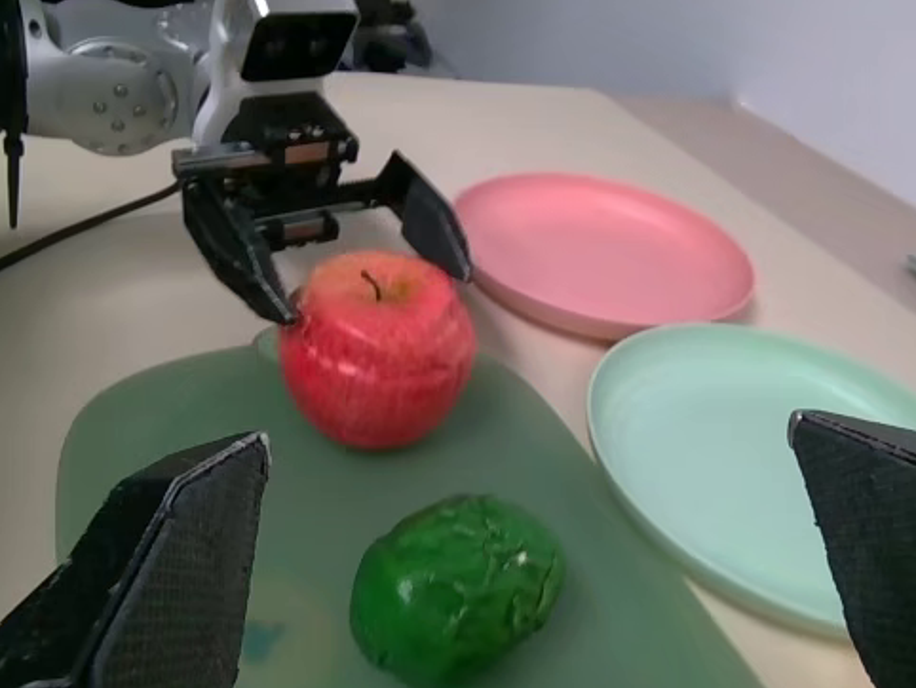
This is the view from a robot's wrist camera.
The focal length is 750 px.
### Let's figure out how wide the apple is. Measure in cm. Round it.
7 centimeters

### The apple is how far from the camera? Measure in cm. Round it.
28 centimeters

